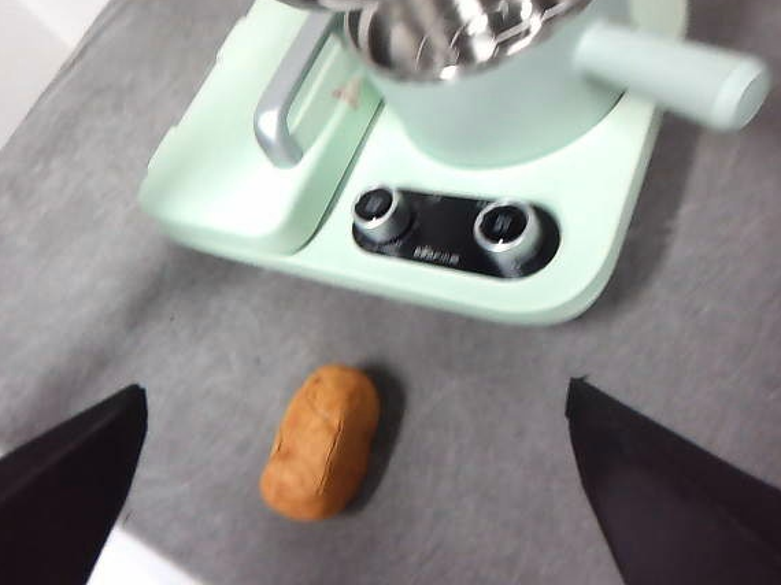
Depth aside, aligning with the potatoes needs a move of 0.022 m to the left and 0.153 m down.
In the wrist camera view, aligning the jaws with the small steamer takes a move of 0.064 m to the right and 0.052 m up.
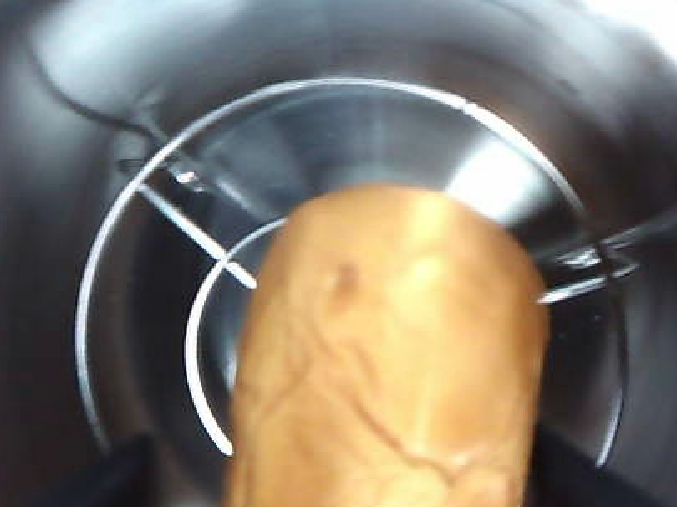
Depth aside, aligning with the potato needs a move of 0.004 m to the right and 0.015 m up.
